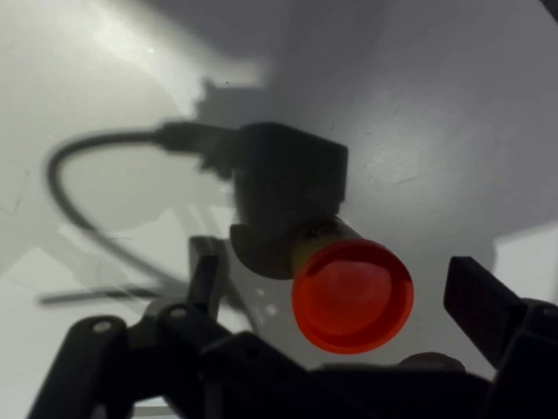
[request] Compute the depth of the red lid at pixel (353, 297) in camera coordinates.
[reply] The camera is 18.2cm from the red lid at pixel (353, 297).
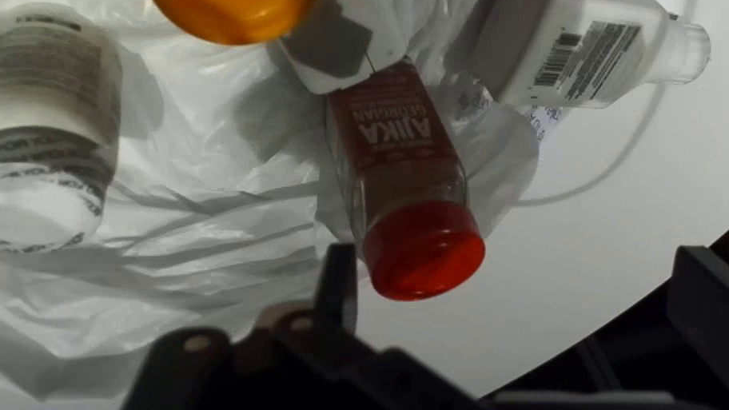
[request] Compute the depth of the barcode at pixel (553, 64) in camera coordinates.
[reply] The camera is 25.0cm from the barcode at pixel (553, 64).
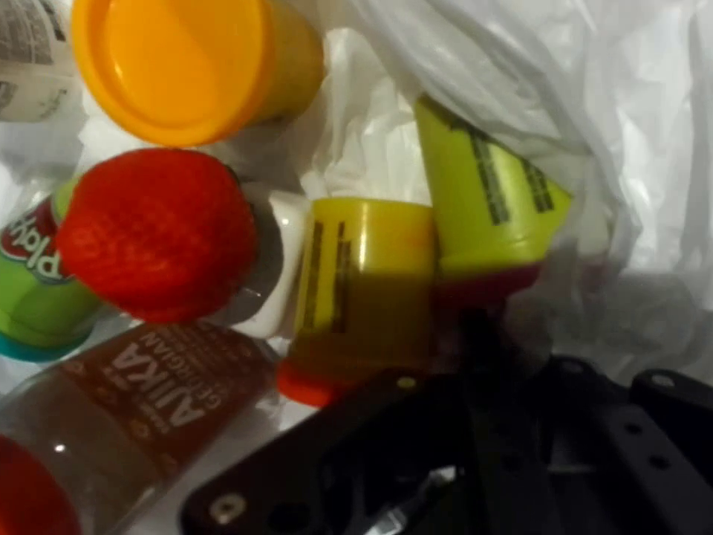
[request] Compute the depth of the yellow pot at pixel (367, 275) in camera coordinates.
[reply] The camera is 15.0cm from the yellow pot at pixel (367, 275).
